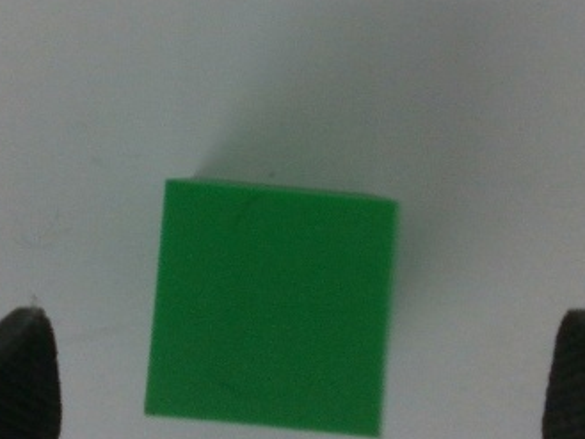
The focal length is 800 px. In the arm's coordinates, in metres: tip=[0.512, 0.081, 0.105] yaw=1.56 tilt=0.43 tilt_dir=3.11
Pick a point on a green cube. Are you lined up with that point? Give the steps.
Green cube: at (271, 306)
Going straight down, the gripper lands at: (283, 341)
Error right in the picture: about -0.003 m
Error up in the picture: about 0.007 m
Picture right, in the arm's axes = (cos(yaw), sin(yaw)) = (cos(1.56), sin(1.56)) = (0.011, 1.000)
Picture up, in the arm's axes = (-sin(yaw), cos(yaw)) = (-1.000, 0.011)
Move = error right * picture right + error up * picture up = -0.003 * (0.011, 1.000) + 0.007 * (-1.000, 0.011) = (-0.007, -0.003) m
New position = tip + move = (0.512, 0.081) + (-0.007, -0.003) = (0.505, 0.078) m
Length of the move = sqrt((-0.007)^2 + (-0.003)^2) = 0.008 m
Lined up (within 0.02 m)? 0.008 < 0.02, so yes
